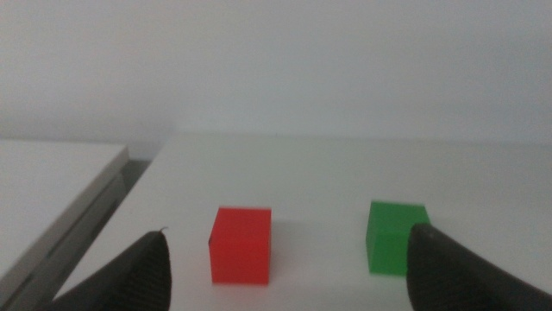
Operator: Can you estimate how wide the red cube at (240, 246) actually is? (in centimeters) Answer in a sentence.
Robot: In reality, the red cube at (240, 246) is 5.4 centimetres wide.
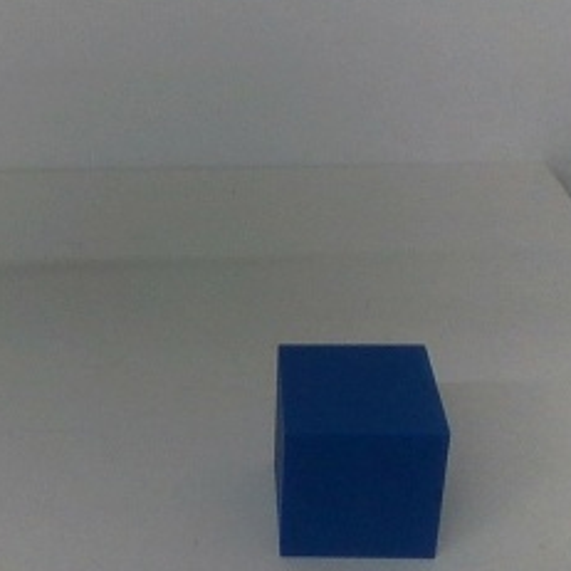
Operator: Can you estimate how wide the blue cube at (359, 451) actually is? (in centimeters) Answer in a sentence.
Robot: In reality, the blue cube at (359, 451) is 5.0 centimetres wide.
